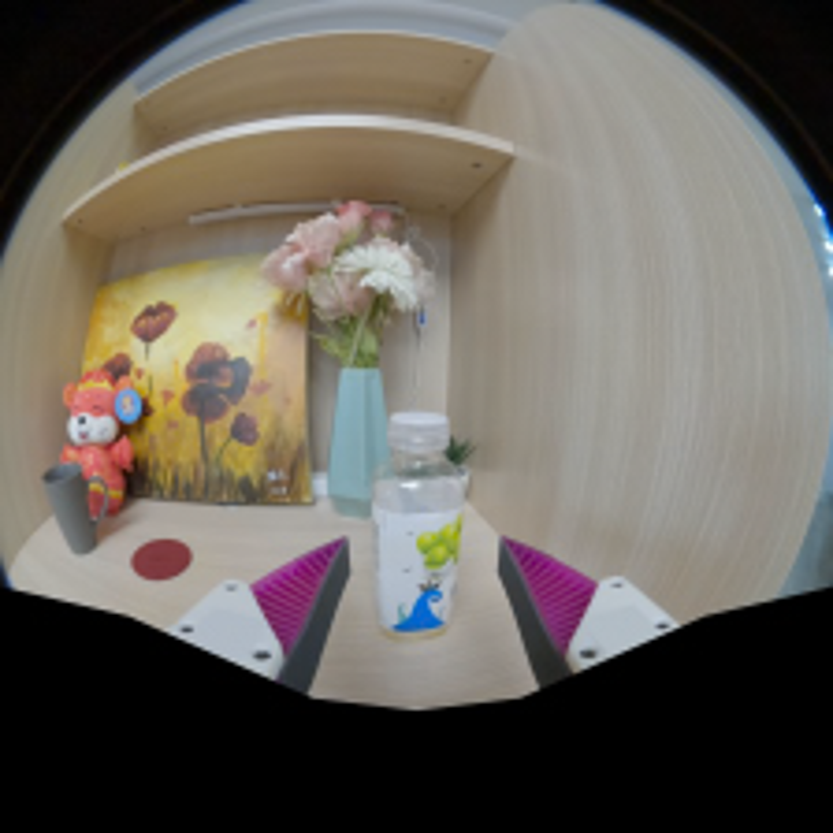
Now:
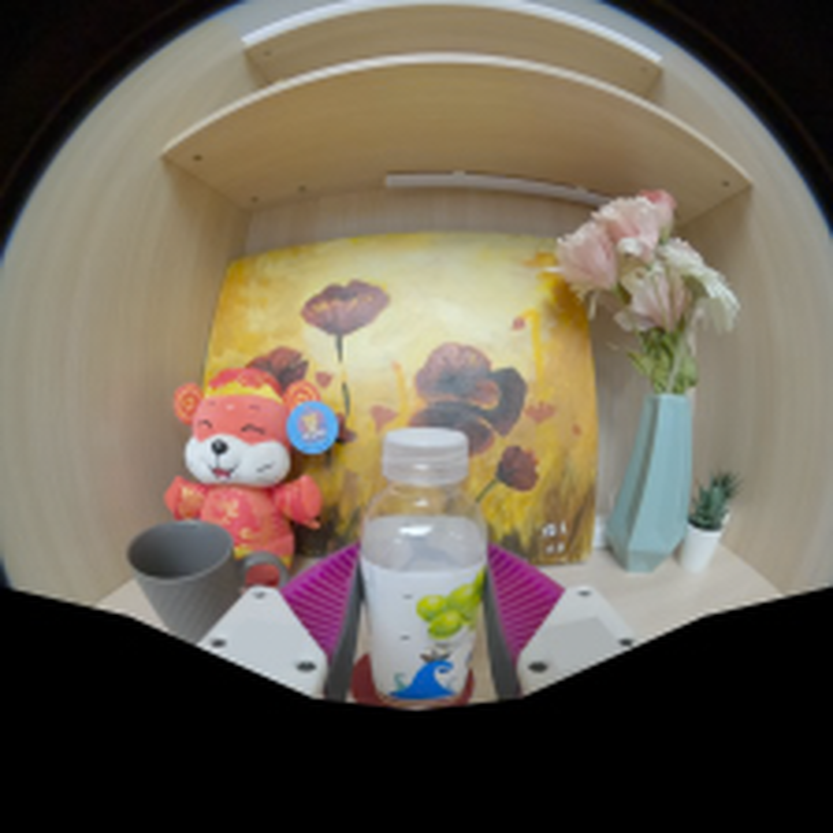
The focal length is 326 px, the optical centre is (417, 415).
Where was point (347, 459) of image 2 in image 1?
[150, 426]
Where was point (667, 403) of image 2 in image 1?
[347, 375]
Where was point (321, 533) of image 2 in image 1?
[139, 477]
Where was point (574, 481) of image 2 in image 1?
[287, 439]
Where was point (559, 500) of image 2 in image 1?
[275, 453]
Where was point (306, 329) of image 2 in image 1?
[132, 339]
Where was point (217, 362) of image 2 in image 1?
[88, 365]
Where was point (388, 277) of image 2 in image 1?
[179, 297]
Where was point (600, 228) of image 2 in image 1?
[288, 248]
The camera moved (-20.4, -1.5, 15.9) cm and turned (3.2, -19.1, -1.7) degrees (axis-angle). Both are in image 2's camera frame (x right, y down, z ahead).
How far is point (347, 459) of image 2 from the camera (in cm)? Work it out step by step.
Same point in image 1: (150, 426)
Lens distortion: too large to triangulate
Estimated depth: about 34.5 cm
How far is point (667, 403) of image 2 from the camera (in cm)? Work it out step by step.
Same point in image 1: (347, 375)
Lens distortion: too large to triangulate
Estimated depth: about 25.5 cm
